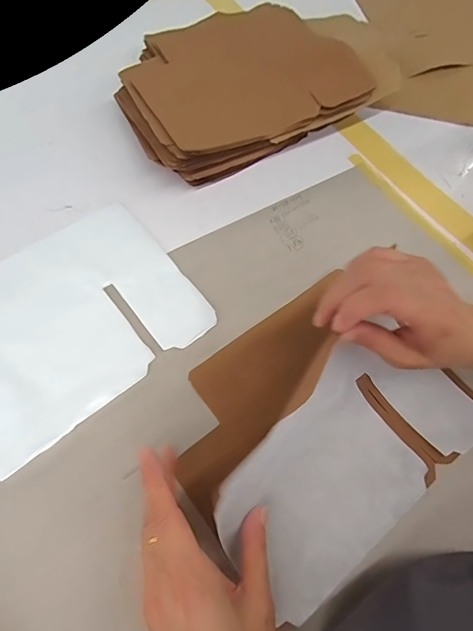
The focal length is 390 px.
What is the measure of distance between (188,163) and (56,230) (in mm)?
154

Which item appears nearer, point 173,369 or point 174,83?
point 173,369

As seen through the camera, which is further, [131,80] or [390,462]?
[131,80]

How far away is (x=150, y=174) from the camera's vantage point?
0.447m

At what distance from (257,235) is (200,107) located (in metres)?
0.159

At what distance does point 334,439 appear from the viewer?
0.316 metres

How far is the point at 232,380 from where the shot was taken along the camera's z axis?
1.090 ft

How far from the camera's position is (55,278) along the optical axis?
1.241 ft

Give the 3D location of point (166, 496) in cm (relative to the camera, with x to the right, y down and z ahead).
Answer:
(-4.2, 10.9, 23.2)

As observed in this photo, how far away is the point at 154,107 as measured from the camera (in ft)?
1.413

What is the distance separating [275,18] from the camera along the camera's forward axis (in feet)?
1.719

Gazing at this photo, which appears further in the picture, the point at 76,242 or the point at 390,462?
the point at 76,242

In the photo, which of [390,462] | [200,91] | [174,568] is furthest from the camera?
[200,91]

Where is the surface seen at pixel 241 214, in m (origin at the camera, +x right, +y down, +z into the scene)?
(0.005, -0.111, 0.434)

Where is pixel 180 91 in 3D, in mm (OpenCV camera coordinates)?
(-63, -251, 446)

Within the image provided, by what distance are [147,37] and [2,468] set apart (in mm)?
512

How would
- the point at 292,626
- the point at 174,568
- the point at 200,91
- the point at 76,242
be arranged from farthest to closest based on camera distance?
1. the point at 200,91
2. the point at 76,242
3. the point at 292,626
4. the point at 174,568

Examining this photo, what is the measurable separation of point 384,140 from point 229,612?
50.7cm

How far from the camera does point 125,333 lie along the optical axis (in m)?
0.359

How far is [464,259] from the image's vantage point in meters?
0.415

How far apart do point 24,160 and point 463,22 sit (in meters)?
0.677

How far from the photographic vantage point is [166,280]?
0.384 m

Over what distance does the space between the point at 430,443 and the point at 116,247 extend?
34.0cm
